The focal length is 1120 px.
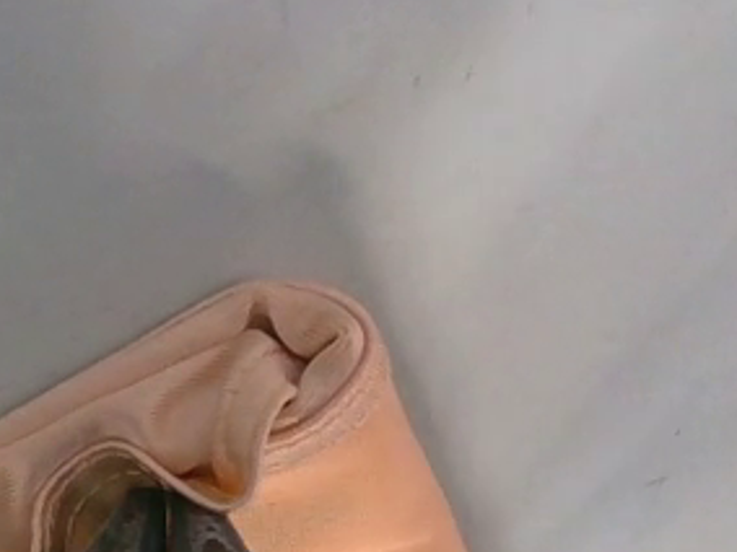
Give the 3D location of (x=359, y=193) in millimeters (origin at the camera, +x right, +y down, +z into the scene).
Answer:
(-2, -10, 142)

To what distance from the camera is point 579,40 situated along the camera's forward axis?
0.149 m

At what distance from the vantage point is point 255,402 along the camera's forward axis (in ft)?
0.439

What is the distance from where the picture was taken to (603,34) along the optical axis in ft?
0.494

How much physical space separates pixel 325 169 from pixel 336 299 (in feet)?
0.054

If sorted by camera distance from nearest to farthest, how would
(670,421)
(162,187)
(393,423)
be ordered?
(162,187) → (393,423) → (670,421)

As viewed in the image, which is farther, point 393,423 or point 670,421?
point 670,421

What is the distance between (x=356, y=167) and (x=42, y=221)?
0.040 meters

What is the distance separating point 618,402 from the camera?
207 mm

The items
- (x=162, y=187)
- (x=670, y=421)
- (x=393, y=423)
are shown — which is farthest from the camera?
(x=670, y=421)

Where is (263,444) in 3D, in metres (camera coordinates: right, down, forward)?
(-0.013, 0.020, 0.134)

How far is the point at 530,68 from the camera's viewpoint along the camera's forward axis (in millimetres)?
147

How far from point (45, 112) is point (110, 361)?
0.113 feet

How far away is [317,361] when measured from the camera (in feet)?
0.459

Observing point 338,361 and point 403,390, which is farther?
point 403,390

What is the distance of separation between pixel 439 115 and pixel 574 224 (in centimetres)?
3.7

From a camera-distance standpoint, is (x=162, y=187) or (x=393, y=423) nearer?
(x=162, y=187)

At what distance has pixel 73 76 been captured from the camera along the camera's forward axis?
111 millimetres

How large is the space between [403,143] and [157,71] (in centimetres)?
3.7

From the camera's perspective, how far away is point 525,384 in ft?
0.616

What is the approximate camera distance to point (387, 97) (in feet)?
0.447

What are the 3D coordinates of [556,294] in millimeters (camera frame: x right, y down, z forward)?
(28, 3, 178)

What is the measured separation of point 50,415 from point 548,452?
0.337ft
